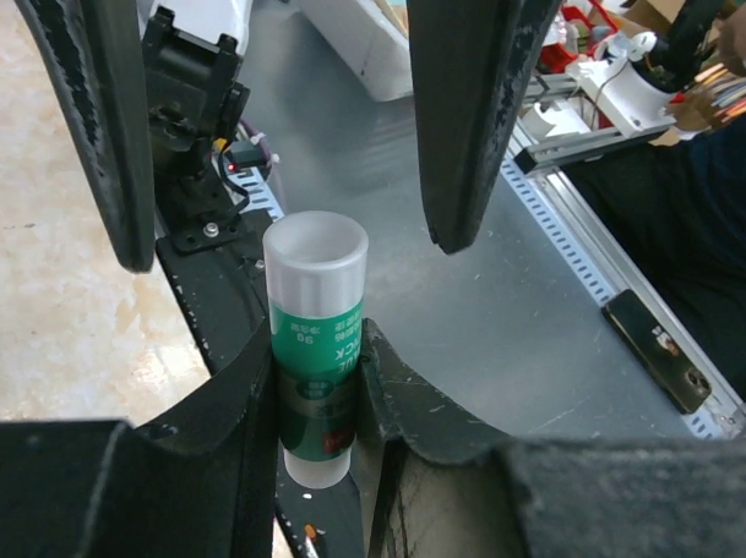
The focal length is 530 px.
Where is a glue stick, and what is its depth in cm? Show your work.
Position in the image: (316, 240)
Endpoints: (273, 349), (359, 349)
Apparent size = 359 - 273 = 86 px
Actual size ~ 1.8 cm
Distance from the camera = focal length * actual size / apparent size = 530 * 1.8 / 86 = 11.1 cm
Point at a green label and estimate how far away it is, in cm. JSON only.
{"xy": [316, 344], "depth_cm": 10.7}
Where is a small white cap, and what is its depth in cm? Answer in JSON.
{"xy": [316, 475], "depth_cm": 13.5}
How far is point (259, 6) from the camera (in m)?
0.697
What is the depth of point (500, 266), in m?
0.616
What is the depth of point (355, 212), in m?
0.567
